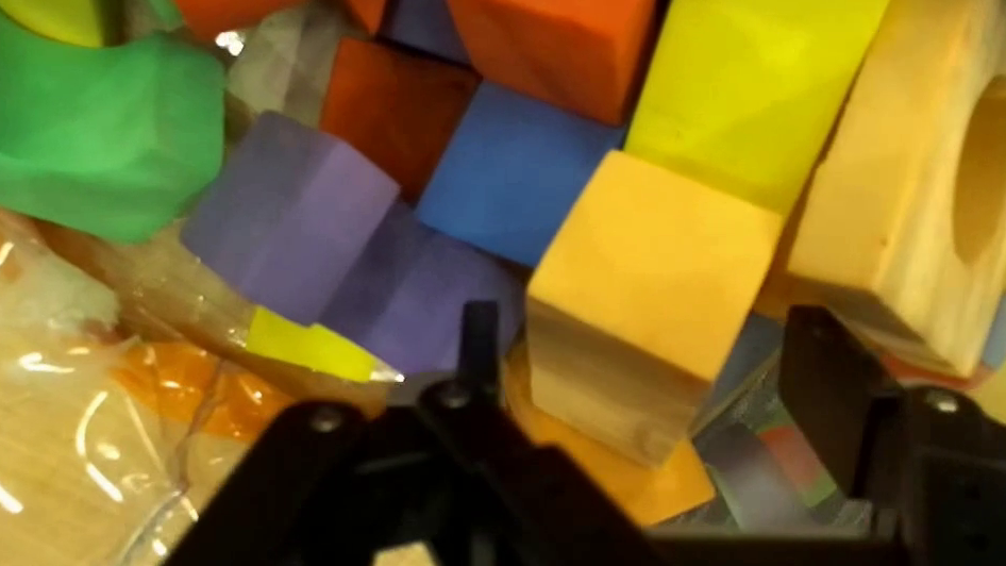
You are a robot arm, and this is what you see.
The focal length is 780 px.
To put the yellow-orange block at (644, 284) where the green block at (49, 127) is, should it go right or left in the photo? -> Left
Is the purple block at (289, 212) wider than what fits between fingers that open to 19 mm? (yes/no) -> Yes
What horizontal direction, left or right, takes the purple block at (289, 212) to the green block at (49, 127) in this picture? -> Left
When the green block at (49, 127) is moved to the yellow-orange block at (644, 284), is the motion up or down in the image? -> Down
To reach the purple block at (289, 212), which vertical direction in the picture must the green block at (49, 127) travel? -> Down
